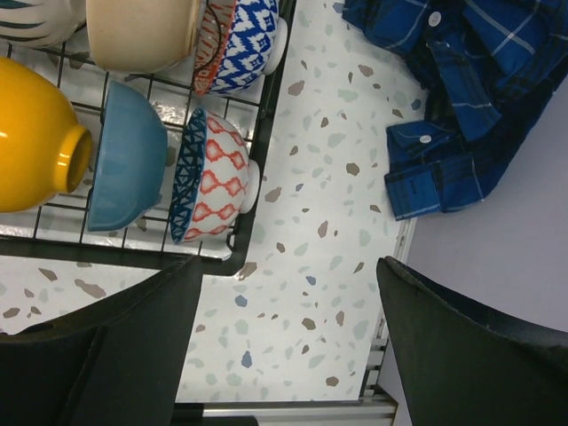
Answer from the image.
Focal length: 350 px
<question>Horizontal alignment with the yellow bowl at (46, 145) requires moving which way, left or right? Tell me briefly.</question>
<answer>Left, I think.</answer>
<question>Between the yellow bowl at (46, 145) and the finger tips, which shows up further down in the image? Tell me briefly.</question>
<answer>In the image, the finger tips appear further down.</answer>
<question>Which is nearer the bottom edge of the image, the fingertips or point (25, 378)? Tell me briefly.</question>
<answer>Point (25, 378) is nearer the bottom of the image than the fingertips.</answer>
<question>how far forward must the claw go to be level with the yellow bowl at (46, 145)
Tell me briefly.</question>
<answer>About 10.5 cm, forward only.</answer>
